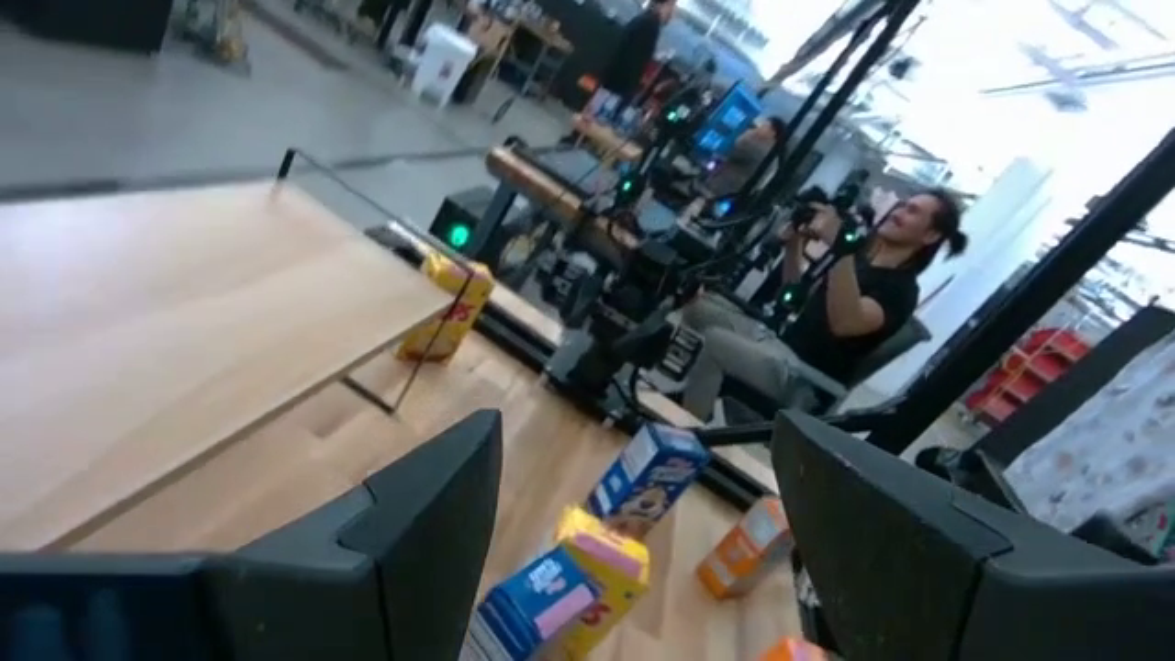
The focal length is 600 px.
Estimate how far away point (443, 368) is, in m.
0.719
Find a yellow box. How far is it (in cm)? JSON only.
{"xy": [450, 331], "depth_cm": 69.9}
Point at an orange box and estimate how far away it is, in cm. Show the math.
Location: (753, 549)
Edge pixels: (730, 531), (770, 571)
Apparent size = √((770 - 730)² + (571 - 531)²) = 57 px
True size ≈ 6.2 cm
Depth = focal length · true size / apparent size = 600 · 6.2 / 57 = 65.3 cm
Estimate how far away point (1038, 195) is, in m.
4.074
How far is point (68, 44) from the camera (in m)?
2.681
